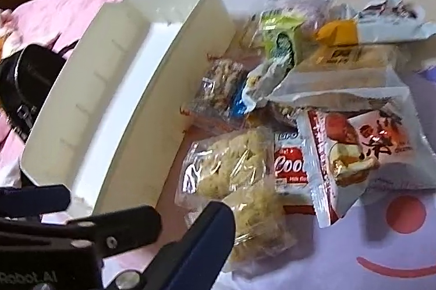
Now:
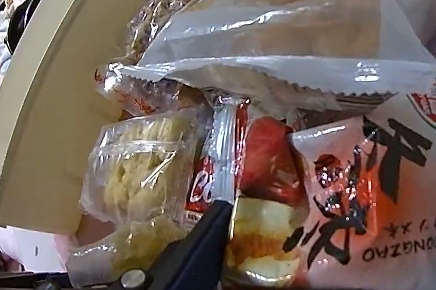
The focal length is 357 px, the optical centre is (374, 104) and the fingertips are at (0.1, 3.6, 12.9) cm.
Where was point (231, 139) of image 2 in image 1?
[308, 128]
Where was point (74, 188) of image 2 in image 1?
[152, 194]
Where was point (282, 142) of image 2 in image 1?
[345, 122]
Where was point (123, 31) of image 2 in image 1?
[197, 82]
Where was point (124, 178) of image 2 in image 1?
[221, 170]
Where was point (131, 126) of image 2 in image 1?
[219, 140]
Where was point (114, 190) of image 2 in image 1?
[215, 178]
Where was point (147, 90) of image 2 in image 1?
[224, 119]
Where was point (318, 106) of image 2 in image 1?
[356, 108]
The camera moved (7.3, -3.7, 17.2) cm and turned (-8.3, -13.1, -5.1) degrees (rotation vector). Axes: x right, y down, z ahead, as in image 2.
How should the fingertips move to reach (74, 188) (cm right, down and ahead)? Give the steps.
Match in image 1: (152, 194)
Lens distortion: too large to triangulate
Estimated depth ≈ 20.3 cm
Right of the camera ≈ -23.8 cm
Down from the camera ≈ 6.7 cm
Offset = (right, down, depth) - fingertips = (-23.8, 6.7, 20.3) - (0.1, 3.6, 12.9) = (-23.9, 3.1, 7.4) cm
Would the fingertips close on that exact spot? no
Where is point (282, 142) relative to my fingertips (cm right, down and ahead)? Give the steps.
Match in image 1: (345, 122)
Lens distortion: small
Corrected for the turn = (345, 122) rotated by (8.3, 13.1, 5.1) degrees = (428, 71)
Disparity in x = 428 - 282 = 146 px
Pixels from centre = 428 - 374 = 54 px
Depth = (focal length * move right - pixels from centre * move ahead) / disparity = (357 * 7.3 - 54 * 17.2) / 146 = (2606.1 - 928.8) / 146 = 1677.3 / 146 = 11.5 cm
Right of the camera ≈ -3.1 cm
Down from the camera ≈ 1.3 cm
Offset = (right, down, depth) - fingertips = (-3.1, 1.3, 11.5) - (0.1, 3.6, 12.9) = (-3.2, -2.3, -1.4) cm
Would the fingertips close on that exact spot? no
